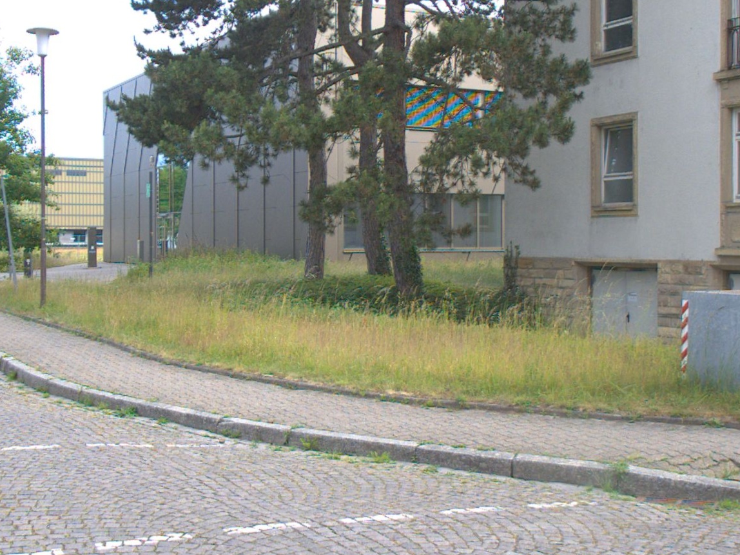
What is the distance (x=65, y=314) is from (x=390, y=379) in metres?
10.1

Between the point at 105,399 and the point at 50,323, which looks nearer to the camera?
the point at 105,399

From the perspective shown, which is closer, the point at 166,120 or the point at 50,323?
the point at 50,323

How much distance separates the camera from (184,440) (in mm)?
9097

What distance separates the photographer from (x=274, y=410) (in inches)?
392

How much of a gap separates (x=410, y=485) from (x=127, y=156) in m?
53.3

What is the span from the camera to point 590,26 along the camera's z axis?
1005 inches

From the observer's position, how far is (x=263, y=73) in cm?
2646

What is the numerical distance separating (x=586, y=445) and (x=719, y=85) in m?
16.2

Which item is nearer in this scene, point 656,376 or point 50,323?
point 656,376

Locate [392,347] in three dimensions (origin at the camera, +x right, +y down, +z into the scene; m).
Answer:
(0.24, 0.73, 11.49)

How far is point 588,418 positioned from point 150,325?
7.91 meters

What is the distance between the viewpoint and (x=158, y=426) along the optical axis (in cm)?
965

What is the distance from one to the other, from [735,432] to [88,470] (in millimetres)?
5156

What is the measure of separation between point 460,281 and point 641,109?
8.53m

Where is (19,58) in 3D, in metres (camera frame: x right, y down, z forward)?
(-10.26, -6.10, 29.78)

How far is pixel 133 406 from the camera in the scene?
33.7 feet

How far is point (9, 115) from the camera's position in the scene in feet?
99.4

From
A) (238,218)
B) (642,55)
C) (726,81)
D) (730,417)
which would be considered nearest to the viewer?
(730,417)

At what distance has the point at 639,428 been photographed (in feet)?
29.3

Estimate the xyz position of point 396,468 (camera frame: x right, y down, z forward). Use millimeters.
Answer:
(193, 1370, 7898)

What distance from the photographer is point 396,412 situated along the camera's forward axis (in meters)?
9.82

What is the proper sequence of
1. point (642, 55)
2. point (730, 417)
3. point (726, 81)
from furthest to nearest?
point (642, 55), point (726, 81), point (730, 417)
